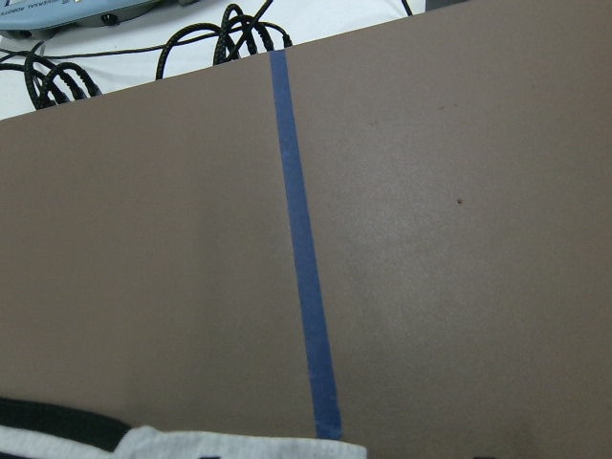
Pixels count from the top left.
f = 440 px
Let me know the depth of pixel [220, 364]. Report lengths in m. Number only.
0.192
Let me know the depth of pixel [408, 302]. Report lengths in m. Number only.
0.191
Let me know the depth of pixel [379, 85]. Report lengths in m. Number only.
0.257
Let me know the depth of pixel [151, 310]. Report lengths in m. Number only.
0.211
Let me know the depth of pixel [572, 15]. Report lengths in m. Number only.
0.257
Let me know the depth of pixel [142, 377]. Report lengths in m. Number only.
0.196
